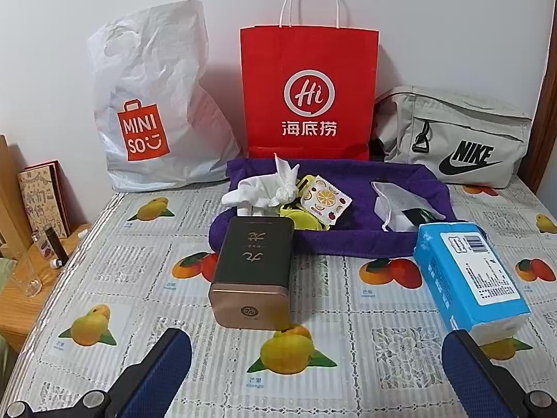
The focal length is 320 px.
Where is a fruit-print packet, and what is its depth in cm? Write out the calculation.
Location: (322, 200)
Opposite edges: (307, 188), (341, 214)
Apparent span = sqrt((341 - 307)**2 + (214 - 188)**2) = 43 px
True span ~ 6.3 cm
Depth = focal length * true span / apparent span = 320 * 6.3 / 43 = 46.9 cm
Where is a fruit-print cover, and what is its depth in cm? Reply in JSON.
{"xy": [312, 401], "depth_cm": 27.1}
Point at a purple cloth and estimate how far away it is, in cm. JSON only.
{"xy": [353, 241], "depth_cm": 40.9}
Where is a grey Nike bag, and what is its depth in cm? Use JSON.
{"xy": [456, 138], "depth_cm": 53.6}
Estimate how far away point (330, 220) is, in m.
0.453
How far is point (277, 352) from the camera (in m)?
0.311
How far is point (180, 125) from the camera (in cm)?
43.2
